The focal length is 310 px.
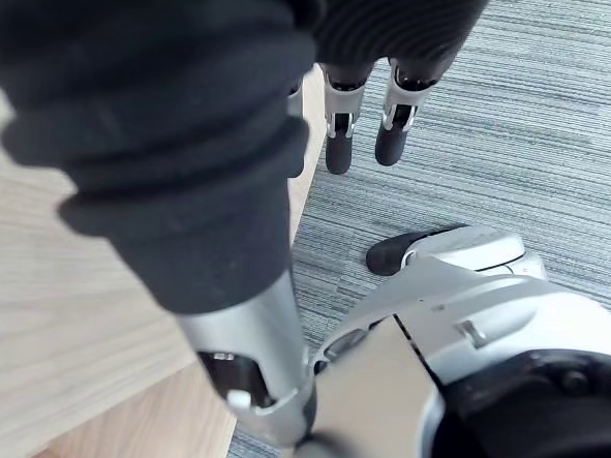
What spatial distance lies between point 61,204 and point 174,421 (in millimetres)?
676

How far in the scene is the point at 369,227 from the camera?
0.60m

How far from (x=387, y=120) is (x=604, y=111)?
0.60 meters

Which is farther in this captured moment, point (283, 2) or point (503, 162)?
point (503, 162)

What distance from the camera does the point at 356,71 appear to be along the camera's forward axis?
125 millimetres

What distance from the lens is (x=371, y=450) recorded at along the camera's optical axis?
0.305 feet

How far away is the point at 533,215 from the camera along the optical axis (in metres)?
0.54

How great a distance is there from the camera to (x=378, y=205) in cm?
59.8

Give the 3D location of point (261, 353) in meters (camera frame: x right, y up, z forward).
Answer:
(-0.009, -0.026, 0.066)

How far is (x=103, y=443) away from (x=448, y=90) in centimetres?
94.6

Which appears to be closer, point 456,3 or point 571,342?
point 456,3

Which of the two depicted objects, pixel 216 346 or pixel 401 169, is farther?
pixel 401 169

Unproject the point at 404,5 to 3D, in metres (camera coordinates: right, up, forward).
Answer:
(0.020, 0.044, 0.064)

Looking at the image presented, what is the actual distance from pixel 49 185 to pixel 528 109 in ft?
2.23

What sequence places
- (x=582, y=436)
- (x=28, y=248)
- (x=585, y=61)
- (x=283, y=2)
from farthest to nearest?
(x=585, y=61), (x=28, y=248), (x=582, y=436), (x=283, y=2)

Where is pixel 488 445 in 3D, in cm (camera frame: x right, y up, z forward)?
(5.1, -6.0, 8.6)

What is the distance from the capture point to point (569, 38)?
21.84 inches

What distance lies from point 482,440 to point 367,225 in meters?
0.52

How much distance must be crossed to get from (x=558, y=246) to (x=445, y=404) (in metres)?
0.57

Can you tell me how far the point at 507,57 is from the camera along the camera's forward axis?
0.57 metres

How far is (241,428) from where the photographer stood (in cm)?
61.1

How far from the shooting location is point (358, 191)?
0.61 meters

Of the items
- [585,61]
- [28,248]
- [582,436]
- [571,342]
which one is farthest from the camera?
[585,61]
